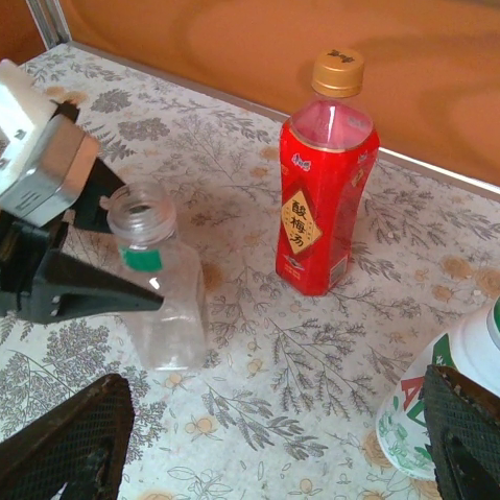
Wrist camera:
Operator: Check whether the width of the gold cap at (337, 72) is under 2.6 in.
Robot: Yep
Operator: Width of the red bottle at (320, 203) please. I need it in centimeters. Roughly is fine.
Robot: 6 cm
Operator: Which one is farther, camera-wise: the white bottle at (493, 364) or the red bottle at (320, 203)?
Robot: The red bottle
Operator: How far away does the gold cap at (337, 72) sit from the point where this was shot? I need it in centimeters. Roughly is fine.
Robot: 23 cm
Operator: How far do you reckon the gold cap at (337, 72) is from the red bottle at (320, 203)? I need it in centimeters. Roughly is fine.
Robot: 9 cm
